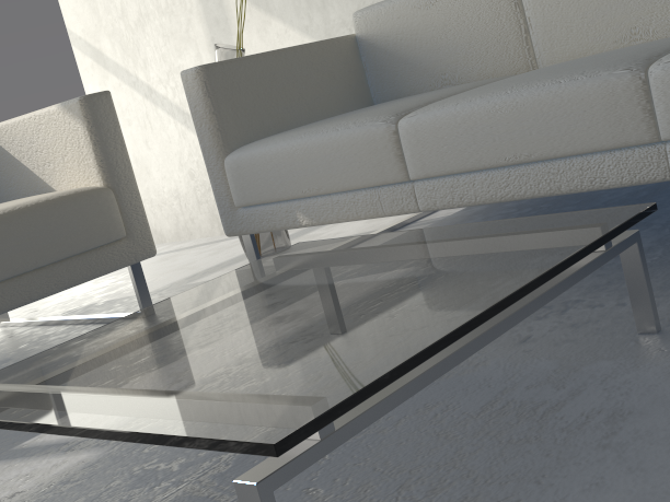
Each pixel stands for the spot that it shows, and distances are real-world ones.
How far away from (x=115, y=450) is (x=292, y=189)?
35.1 inches

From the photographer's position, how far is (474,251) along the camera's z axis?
135 cm

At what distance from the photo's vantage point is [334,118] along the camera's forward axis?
235cm

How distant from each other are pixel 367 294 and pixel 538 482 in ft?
1.11

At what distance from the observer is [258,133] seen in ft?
8.23

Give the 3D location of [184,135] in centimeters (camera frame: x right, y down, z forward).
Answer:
(-59, -46, 381)

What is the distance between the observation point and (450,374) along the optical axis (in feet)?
4.80

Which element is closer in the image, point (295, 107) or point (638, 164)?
point (638, 164)

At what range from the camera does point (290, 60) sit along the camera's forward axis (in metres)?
2.61

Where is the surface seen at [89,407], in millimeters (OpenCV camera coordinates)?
(-267, 170, 1083)

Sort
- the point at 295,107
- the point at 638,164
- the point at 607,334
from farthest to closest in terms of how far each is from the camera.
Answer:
the point at 295,107, the point at 638,164, the point at 607,334

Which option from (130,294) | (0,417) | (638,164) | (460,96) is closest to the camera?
(0,417)

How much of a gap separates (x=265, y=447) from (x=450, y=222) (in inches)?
78.5

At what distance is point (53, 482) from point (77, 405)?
0.42 meters

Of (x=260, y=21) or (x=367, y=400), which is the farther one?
(x=260, y=21)

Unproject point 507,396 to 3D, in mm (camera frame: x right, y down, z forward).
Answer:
(233, 196, 1311)

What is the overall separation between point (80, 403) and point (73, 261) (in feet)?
4.27

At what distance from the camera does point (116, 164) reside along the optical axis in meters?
2.46

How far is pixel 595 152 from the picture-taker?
1.76 metres

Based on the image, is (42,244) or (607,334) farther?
(42,244)

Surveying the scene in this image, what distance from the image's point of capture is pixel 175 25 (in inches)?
144

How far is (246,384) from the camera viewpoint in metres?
1.00

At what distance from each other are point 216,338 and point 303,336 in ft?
0.52
